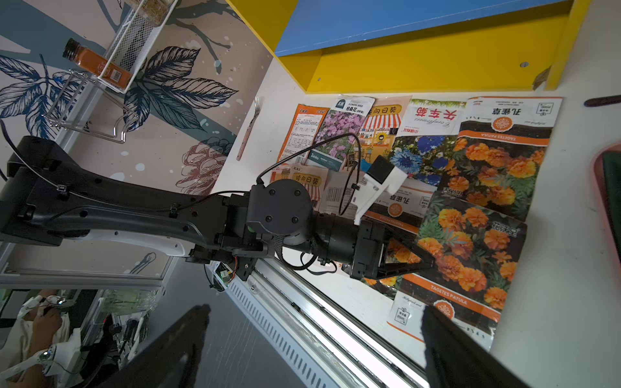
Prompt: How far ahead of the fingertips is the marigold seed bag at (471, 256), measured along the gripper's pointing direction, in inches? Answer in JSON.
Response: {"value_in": 5.9}

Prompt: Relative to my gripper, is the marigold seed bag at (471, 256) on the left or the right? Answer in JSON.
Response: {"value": "right"}

